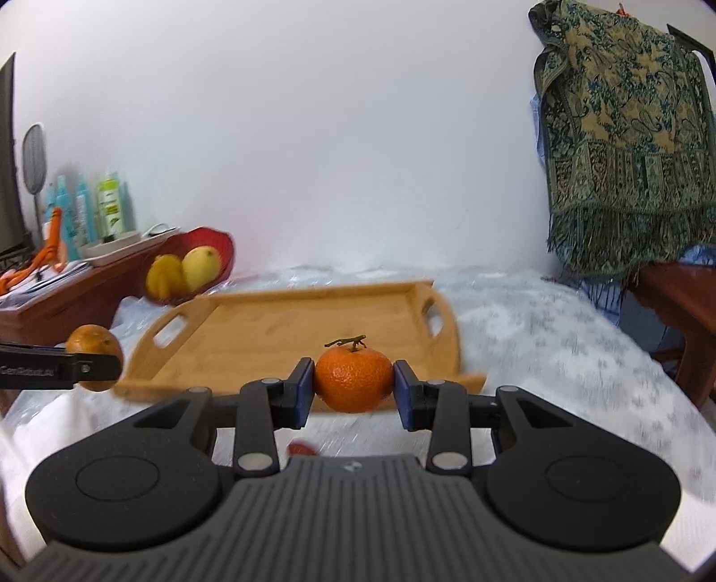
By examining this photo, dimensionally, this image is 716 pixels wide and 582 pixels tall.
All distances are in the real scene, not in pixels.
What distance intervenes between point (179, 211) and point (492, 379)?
84.0 centimetres

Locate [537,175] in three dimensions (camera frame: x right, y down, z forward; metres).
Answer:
(0.413, -0.250, 0.645)

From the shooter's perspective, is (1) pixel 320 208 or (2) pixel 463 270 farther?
(1) pixel 320 208

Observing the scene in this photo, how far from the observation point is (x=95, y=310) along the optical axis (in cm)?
49.3

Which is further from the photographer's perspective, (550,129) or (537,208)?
(537,208)

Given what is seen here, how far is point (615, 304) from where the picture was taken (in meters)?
0.538

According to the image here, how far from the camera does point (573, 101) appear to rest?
52.3 cm

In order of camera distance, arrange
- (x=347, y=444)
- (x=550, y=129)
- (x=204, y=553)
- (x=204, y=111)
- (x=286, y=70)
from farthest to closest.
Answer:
1. (x=204, y=111)
2. (x=286, y=70)
3. (x=550, y=129)
4. (x=347, y=444)
5. (x=204, y=553)

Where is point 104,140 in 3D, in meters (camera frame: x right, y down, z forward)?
(-0.786, -0.455, 0.748)

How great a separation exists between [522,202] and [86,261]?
0.950m

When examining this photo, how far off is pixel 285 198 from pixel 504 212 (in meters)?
0.504

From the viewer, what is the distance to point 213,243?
657 millimetres

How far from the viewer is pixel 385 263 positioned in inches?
30.36

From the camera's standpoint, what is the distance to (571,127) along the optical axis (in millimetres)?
550

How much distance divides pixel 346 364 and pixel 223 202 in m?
0.761

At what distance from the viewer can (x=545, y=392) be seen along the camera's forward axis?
260mm

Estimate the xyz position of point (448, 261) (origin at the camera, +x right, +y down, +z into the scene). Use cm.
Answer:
(21.4, -5.7, 74.7)

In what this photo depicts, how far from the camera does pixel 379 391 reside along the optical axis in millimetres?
128

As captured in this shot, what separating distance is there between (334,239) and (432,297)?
412mm

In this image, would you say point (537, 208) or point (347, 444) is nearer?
point (347, 444)

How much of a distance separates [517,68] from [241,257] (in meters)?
0.814

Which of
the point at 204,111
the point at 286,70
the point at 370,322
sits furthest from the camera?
the point at 204,111

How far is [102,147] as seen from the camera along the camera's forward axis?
757 millimetres
